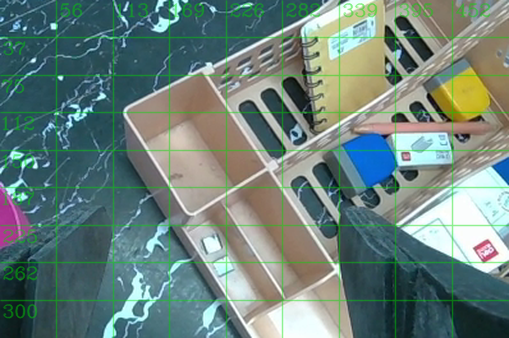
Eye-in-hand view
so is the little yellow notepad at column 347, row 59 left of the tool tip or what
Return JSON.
{"estimate": false}
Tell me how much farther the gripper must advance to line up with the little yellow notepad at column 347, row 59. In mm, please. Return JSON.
{"estimate_mm": 236}
